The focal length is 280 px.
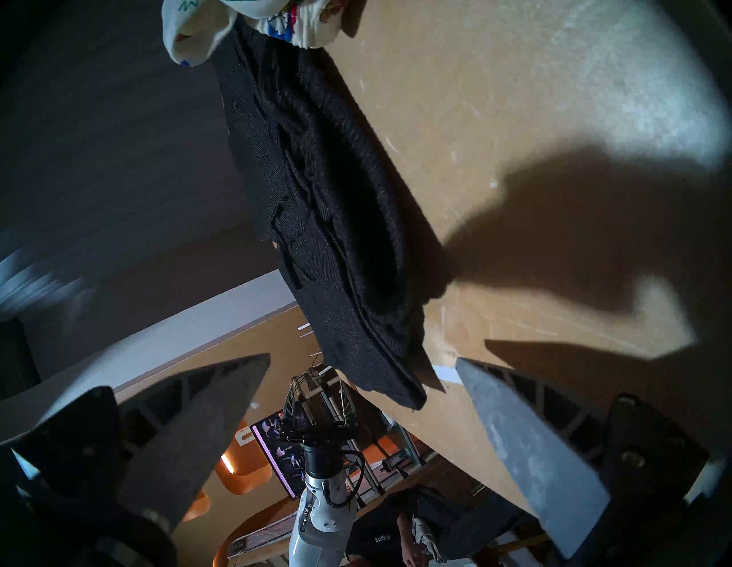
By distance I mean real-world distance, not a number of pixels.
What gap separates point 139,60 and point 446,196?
1.10 meters

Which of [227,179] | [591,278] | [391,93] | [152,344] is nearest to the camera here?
[591,278]

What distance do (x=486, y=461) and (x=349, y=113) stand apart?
221 mm

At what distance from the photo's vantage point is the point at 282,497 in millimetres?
1862

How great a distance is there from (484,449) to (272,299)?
1.51m

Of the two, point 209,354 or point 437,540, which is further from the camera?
point 209,354

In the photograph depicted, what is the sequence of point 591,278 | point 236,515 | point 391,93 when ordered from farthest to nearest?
point 236,515 > point 391,93 > point 591,278

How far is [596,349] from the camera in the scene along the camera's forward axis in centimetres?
7.4

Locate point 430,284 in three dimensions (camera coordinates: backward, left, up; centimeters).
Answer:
(-14.2, -3.5, -0.1)

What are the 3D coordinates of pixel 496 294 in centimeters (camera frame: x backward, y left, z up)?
(-10.3, -5.1, -0.5)

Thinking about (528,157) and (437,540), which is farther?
(437,540)

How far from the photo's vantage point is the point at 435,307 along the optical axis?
14.6 centimetres

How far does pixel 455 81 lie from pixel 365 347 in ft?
0.57

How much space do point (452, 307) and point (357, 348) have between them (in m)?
0.11

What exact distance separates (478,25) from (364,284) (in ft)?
0.33

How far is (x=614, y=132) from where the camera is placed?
48 mm

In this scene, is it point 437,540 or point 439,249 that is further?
point 437,540

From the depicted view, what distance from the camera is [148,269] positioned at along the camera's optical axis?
2.02 m

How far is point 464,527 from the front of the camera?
1.03 metres

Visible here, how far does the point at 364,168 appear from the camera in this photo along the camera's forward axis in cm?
13.1

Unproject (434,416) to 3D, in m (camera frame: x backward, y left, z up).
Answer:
(-0.215, -0.058, -0.108)

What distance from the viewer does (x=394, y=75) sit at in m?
0.10

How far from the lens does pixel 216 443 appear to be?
2.94 inches
